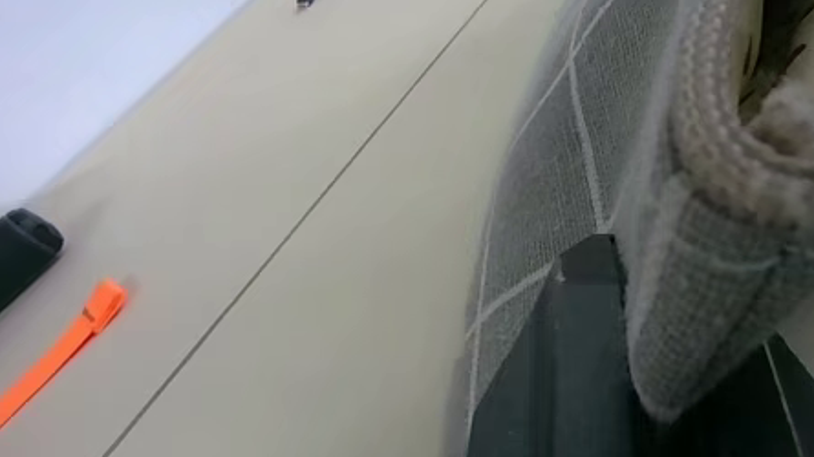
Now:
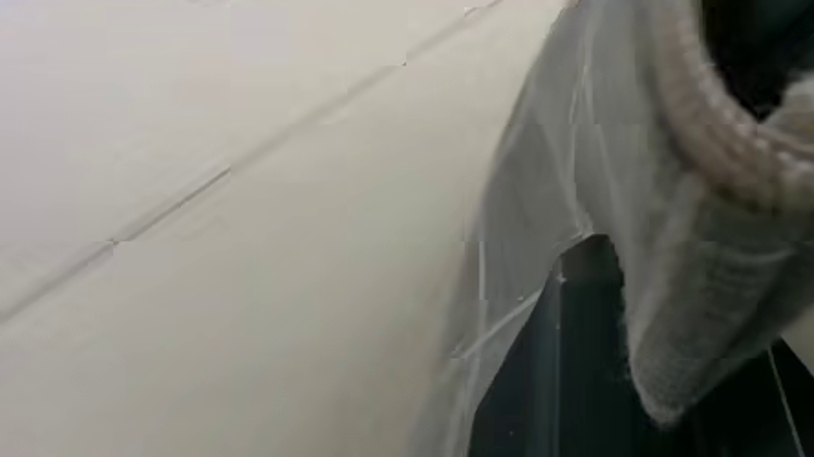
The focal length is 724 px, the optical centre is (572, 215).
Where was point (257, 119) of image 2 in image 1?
[385, 83]
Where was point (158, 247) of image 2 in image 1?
[338, 202]
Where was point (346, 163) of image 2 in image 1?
[467, 87]
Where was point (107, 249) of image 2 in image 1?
[301, 217]
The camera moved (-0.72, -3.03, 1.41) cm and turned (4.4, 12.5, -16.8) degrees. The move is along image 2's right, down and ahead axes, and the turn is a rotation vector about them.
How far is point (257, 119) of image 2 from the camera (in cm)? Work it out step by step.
Same point in image 1: (385, 83)
Lens distortion: small
Without the rotation = (385, 83) rotated by (-4.4, -12.5, 16.8) degrees = (253, 56)
Disparity in y = 56 - 119 = -63 px
Pixels from centre = 56 - 215 = -159 px
Depth = (focal length * move down - pixels from centre * move ahead) / disparity = (724 * (-3.03) - (-159) * 1.41) / (-63) = (-2193.72 - (-224.19)) / (-63) = -1969.53 / (-63) = 31.3 cm
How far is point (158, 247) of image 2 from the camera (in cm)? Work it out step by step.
Same point in image 1: (338, 202)
Lens distortion: small
Without the rotation = (338, 202) rotated by (-4.4, -12.5, 16.8) degrees = (157, 160)
Disparity in y = 160 - 247 = -87 px
Pixels from centre = 160 - 215 = -55 px
Depth = (focal length * move down - pixels from centre * move ahead) / disparity = (724 * (-3.03) - (-55) * 1.41) / (-87) = (-2193.72 - (-77.55)) / (-87) = -2116.17 / (-87) = 24.3 cm
